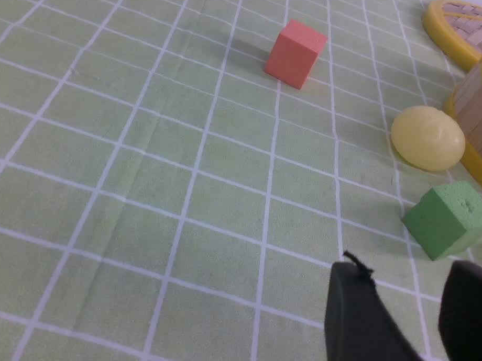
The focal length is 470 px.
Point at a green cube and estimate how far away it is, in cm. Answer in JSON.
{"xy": [452, 216], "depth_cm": 29.7}
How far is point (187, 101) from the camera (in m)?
0.353
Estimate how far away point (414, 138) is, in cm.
36.1
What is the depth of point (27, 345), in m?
0.203
